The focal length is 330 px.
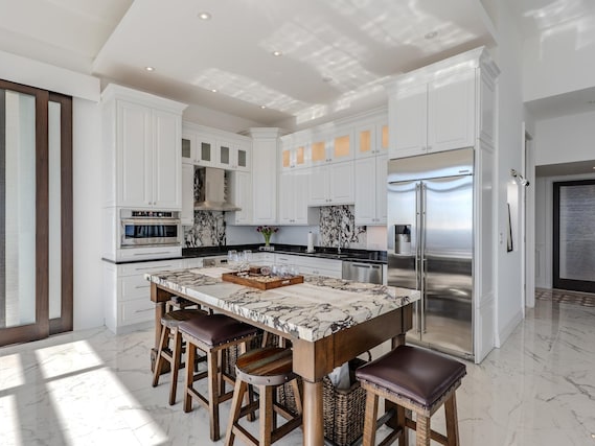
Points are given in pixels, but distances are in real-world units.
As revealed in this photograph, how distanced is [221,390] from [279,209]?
3.45 m

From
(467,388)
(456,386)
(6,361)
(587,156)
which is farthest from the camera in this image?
(587,156)

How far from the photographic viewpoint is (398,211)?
3573 mm

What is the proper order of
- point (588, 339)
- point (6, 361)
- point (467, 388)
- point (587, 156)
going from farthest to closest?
point (587, 156) > point (588, 339) > point (6, 361) > point (467, 388)

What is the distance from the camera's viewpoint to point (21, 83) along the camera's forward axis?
3567 mm

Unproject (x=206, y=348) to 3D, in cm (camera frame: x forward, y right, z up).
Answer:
(203, -55, -76)

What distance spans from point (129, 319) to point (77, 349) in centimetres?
59

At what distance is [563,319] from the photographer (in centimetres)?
450

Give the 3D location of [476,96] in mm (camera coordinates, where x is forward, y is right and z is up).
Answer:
(3058, 1644, 1163)

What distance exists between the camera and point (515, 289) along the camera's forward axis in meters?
4.20

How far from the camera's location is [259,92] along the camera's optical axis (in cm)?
464

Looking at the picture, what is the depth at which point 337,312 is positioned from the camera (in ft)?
5.15

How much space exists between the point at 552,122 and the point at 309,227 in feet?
13.6

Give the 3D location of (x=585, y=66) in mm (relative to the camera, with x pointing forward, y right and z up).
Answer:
(3907, 3383, 1845)

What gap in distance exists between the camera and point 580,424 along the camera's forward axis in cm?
217

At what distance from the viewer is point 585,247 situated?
6254 mm

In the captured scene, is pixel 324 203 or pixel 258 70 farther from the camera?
pixel 324 203

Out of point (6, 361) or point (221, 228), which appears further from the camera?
point (221, 228)

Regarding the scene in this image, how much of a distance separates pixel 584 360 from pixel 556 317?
66.6 inches

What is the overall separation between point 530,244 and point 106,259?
20.6 ft

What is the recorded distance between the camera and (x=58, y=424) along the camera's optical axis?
7.16 feet

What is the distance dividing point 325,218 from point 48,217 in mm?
3665

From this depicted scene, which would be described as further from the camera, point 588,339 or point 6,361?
point 588,339
